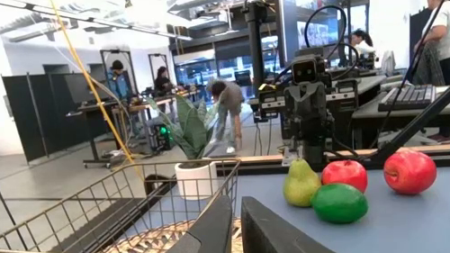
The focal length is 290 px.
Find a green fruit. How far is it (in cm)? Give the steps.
Position in the image: (338, 201)
Endpoints: (339, 184), (339, 222)
Size in pixels = 222 − 184 = 38 px
Actual size ≈ 6.2 cm
Depth = focal length × actual size ÷ size in pixels = 290 × 6.2 ÷ 38 = 47.3 cm
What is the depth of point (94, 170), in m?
4.26
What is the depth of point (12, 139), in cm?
519.4
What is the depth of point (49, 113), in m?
4.86
